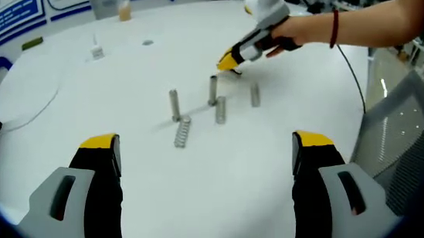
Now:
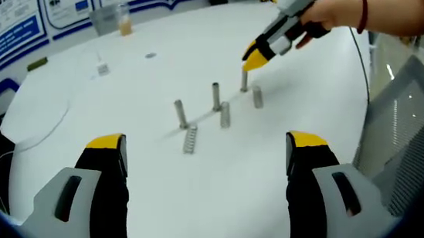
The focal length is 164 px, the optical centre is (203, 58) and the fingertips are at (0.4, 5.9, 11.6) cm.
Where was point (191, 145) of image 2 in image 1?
[183, 139]
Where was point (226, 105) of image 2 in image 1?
[222, 100]
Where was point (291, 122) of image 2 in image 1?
[289, 123]
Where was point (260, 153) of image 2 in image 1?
[255, 153]
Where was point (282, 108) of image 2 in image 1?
[279, 109]
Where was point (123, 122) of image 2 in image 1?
[114, 109]
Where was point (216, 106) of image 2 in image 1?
[212, 100]
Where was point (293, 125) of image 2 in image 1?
[292, 126]
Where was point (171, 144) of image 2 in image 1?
[162, 137]
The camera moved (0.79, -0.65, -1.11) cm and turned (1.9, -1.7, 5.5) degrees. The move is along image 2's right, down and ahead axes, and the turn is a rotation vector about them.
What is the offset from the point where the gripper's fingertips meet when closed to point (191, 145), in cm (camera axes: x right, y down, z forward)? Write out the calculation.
Same point in image 1: (183, 139)
Lens distortion: too large to triangulate
Depth by eye: about 22.6 cm
Right of the camera: about -1.9 cm
Down from the camera: about 13.4 cm
From the fingertips = (right, down, depth) - fingertips = (-1.9, 13.4, 22.6) - (0.4, 5.9, 11.6) = (-2.3, 7.5, 11.0) cm
Would the fingertips close on that exact spot? no
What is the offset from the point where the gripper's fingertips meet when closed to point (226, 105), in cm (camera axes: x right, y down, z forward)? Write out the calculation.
Same point in image 1: (222, 100)
Lens distortion: small
Corrected for the turn = (222, 100) rotated by (-1.9, 1.7, -5.5) degrees = (231, 104)
Shift in x = 231 - 226 = 5 px, too small to triangulate
Depth by eye: about 29.3 cm
Right of the camera: about 4.3 cm
Down from the camera: about 8.8 cm
From the fingertips = (right, down, depth) - fingertips = (4.3, 8.8, 29.3) - (0.4, 5.9, 11.6) = (3.9, 2.9, 17.7) cm
Would the fingertips close on that exact spot? no
